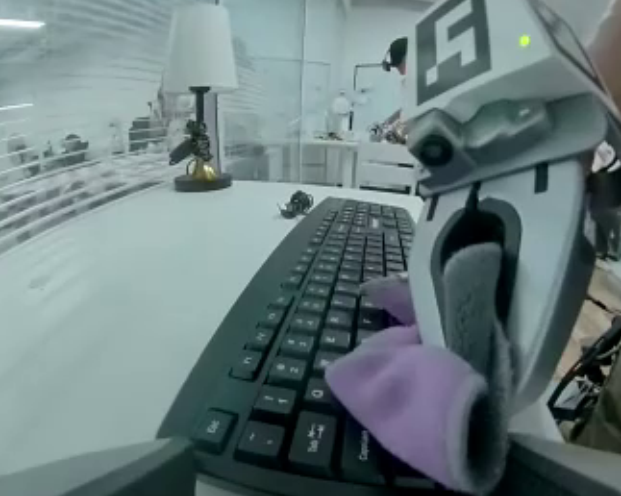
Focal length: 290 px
Is the cloth seen at (x=404, y=389) out past 6.9 centimetres from the camera? True or false? -> True.
What is the distance between the camera and point (x=400, y=323)? (Unit: centimeters) -> 17.0
Please tell me the depth of point (x=370, y=75) as seen from the camera. (Unit: centimeters) -> 327.1
Does point (x=535, y=177) or point (x=575, y=258) sit farther from the camera? -> point (x=535, y=177)
From the camera, how far is point (x=200, y=379)? (Unit: centimeters) -> 12.4
